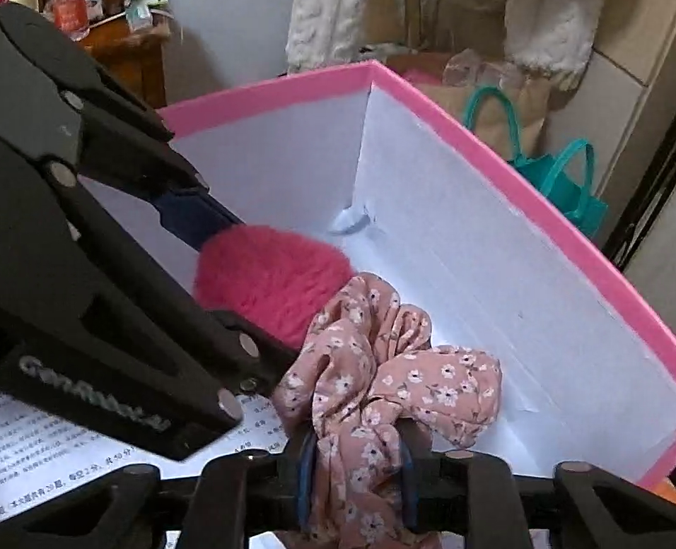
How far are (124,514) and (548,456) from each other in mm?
194

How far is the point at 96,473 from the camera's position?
20.6 centimetres

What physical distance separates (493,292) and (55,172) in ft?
0.568

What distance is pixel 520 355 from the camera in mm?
212

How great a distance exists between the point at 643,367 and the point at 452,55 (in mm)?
965

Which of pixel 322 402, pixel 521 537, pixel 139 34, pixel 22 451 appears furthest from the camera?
pixel 139 34

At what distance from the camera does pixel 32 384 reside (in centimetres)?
7.8

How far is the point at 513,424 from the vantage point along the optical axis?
22.7 cm

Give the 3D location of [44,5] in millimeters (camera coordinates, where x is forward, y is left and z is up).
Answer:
(833, 582, 547)

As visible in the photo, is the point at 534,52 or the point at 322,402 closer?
the point at 322,402

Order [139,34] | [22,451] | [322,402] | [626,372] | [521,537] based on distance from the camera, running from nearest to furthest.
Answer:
[521,537] → [322,402] → [626,372] → [22,451] → [139,34]

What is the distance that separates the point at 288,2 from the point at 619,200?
0.950 m

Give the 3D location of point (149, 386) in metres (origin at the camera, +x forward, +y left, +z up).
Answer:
(0.091, 0.035, -0.020)

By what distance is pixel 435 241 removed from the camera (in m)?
0.243

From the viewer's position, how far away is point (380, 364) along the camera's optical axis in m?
0.155

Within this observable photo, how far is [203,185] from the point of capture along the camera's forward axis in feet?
0.597

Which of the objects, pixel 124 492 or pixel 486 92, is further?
pixel 486 92

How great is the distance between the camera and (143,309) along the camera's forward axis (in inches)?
4.25

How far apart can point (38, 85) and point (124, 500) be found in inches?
4.18

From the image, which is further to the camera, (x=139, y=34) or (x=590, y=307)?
(x=139, y=34)

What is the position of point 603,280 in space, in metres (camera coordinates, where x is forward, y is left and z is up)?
(0.163, -0.090, -0.001)

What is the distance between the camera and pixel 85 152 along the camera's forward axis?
0.470 feet

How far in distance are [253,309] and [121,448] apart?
112mm
